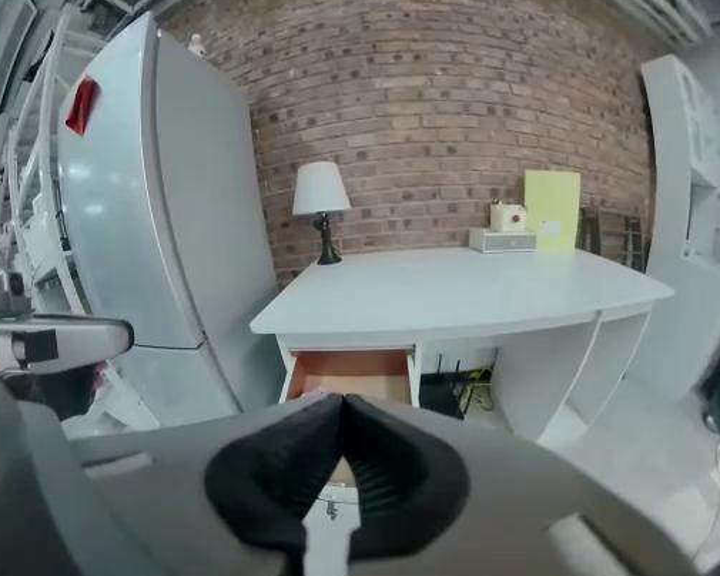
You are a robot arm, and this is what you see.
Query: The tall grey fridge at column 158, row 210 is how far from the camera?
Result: Close to 32.9 cm.
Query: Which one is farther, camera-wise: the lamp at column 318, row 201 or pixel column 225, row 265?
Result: The lamp at column 318, row 201 is more distant.
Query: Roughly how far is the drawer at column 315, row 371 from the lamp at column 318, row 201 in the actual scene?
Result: The distance is about 52.5 cm.
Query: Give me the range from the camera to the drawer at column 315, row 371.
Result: Looks like 55.6 cm.
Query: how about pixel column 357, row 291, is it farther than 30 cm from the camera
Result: yes
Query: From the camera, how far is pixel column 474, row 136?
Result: About 73.5 cm from the camera.
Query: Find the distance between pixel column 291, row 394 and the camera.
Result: Somewhere near 45.9 cm.
